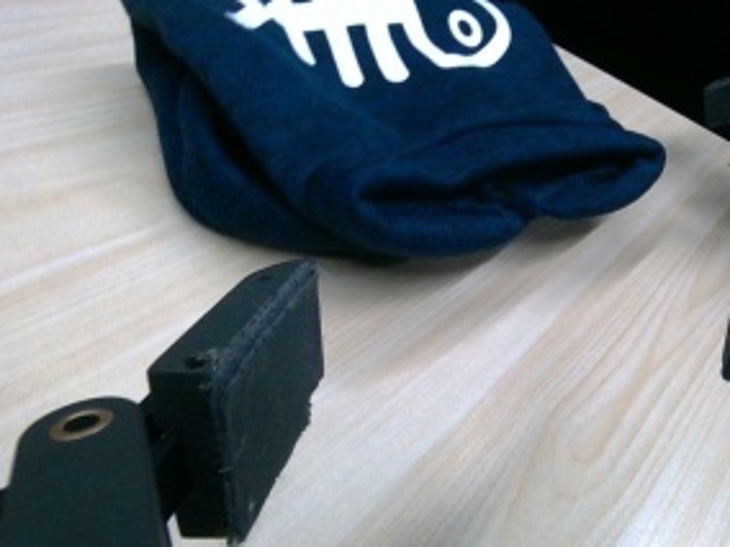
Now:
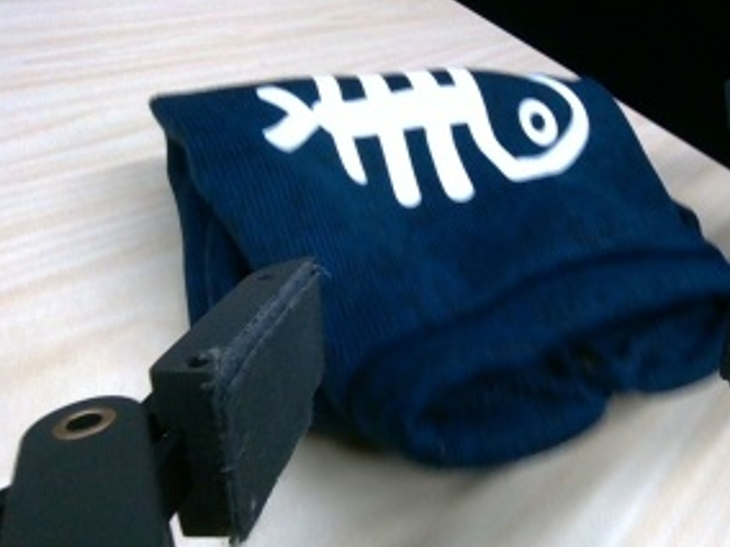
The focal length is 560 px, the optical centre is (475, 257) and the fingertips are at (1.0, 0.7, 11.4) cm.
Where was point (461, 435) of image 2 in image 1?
[398, 216]
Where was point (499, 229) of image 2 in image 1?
[431, 100]
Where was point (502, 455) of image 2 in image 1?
[435, 241]
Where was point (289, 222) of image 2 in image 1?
[251, 69]
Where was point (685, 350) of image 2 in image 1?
[589, 190]
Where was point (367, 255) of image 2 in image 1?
[318, 102]
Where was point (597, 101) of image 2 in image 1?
[519, 18]
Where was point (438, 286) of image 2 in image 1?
[379, 134]
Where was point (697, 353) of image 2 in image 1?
[600, 191]
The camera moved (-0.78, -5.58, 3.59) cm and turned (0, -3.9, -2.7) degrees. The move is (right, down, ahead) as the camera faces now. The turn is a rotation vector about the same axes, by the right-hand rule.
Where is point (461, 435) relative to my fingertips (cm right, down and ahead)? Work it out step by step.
Same point in image 1: (398, 216)
Lens distortion: small
With the camera's turn undone = (398, 216) rotated by (0, 3.9, 2.7) degrees = (439, 214)
Parallax in y = 214 - 435 = -221 px
Pixels from centre = 214 - 257 = -43 px
Depth = (focal length * move down - pixels from centre * move ahead) / parallax = (560 * (-5.58) - (-43) * 3.59) / (-221) = (-3124.8 - (-154.37)) / (-221) = -2970.43 / (-221) = 13.4 cm
Right of the camera = (x - centre x) * depth / focal length = (461 - 475) * 13.4 / 560 = -0.3 cm
Down from the camera = (y - centre y) * depth / focal length = (435 - 257) * 13.4 / 560 = 4.3 cm
From the fingertips = (right, down, depth) - fingertips = (-0.3, 4.3, 13.4) - (1.0, 0.7, 11.4) = (-1.3, 3.6, 2.0) cm
Between the fingers? no
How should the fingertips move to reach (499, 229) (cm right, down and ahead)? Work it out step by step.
Same point in image 1: (431, 100)
Lens distortion: small
With the camera's turn undone = (431, 100) rotated by (0, 3.9, 2.7) degrees = (477, 99)
Parallax in y = 99 - 229 = -130 px
Pixels from centre = 99 - 257 = -158 px
Depth = (focal length * move down - pixels from centre * move ahead) / parallax = (560 * (-5.58) - (-158) * 3.59) / (-130) = (-3124.8 - (-567.22)) / (-130) = -2557.58 / (-130) = 19.7 cm
Right of the camera = (x - centre x) * depth / focal length = (499 - 475) * 19.7 / 560 = 0.8 cm
Down from the camera = (y - centre y) * depth / focal length = (229 - 257) * 19.7 / 560 = -1.0 cm
From the fingertips = (right, down, depth) - fingertips = (0.8, -1.0, 19.7) - (1.0, 0.7, 11.4) = (-0.2, -1.7, 8.3) cm
Between the fingers? no
